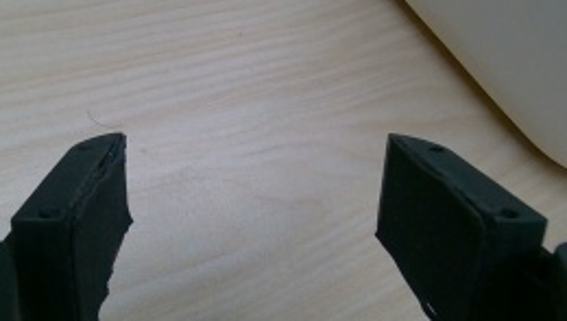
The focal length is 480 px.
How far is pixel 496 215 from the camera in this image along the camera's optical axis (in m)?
0.07

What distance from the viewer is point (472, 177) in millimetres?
76

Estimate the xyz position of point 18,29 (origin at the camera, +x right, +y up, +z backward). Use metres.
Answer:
(-0.106, 0.052, -0.175)

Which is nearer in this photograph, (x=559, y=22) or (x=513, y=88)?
(x=559, y=22)

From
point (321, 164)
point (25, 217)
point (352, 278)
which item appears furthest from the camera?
point (321, 164)

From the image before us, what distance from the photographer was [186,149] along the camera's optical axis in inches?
6.47

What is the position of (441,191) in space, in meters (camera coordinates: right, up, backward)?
(0.023, -0.005, -0.076)

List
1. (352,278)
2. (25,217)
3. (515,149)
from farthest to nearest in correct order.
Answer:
(515,149)
(352,278)
(25,217)

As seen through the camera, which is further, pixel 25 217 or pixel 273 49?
pixel 273 49

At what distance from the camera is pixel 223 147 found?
0.17 metres

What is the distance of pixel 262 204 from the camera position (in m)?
0.16

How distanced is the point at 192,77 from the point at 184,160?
0.04 meters

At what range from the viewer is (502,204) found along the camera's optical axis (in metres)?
0.07

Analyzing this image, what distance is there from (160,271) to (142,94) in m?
0.07

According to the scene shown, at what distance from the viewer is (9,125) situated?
0.15 metres

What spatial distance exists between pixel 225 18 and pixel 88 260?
0.513 ft

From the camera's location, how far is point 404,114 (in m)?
0.20

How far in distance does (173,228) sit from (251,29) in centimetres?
9.8

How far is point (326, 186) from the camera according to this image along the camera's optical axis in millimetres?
169

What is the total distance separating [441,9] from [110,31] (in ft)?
0.45

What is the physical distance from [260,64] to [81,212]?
139 millimetres

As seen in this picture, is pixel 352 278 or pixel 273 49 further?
pixel 273 49

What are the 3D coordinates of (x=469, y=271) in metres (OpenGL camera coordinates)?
(0.025, -0.015, -0.068)
